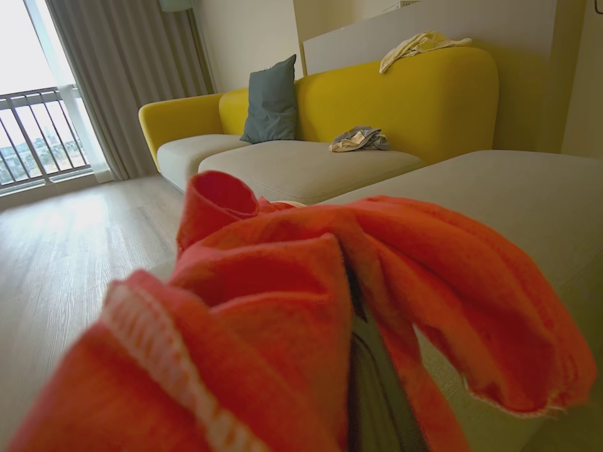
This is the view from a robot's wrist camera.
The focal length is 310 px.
(1) Say the depth of the spot at pixel x=46, y=324. (in m)
Solution: 1.12
(2) depth check: the spot at pixel x=27, y=147 vs the spot at pixel x=538, y=172, which is farther
Solution: spot at pixel x=27, y=147
(3) Tell me the distance from the viewpoint to the spot at pixel x=97, y=294. (in m)
Solution: 1.25
(4) Now determine: the spot at pixel x=26, y=159 or the spot at pixel x=321, y=26, which is farther from the camera?
Solution: spot at pixel x=26, y=159
